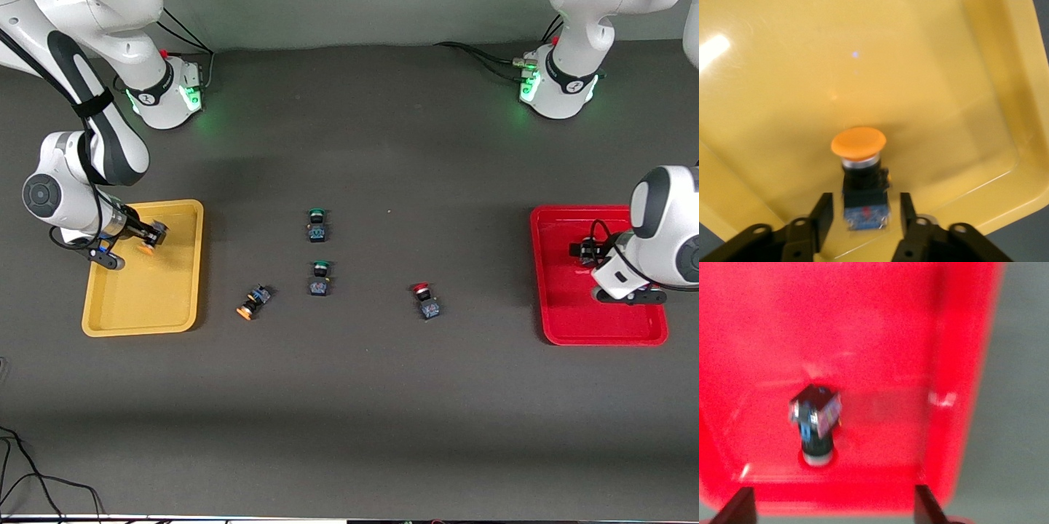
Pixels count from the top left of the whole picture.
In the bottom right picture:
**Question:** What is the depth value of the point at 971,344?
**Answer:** 20.6 cm

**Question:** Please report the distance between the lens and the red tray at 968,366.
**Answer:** 21.5 cm

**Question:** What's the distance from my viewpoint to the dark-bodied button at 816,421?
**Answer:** 20.7 cm

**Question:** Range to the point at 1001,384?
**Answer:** 24.8 cm

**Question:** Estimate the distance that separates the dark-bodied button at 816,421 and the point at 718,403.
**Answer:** 11.0 cm

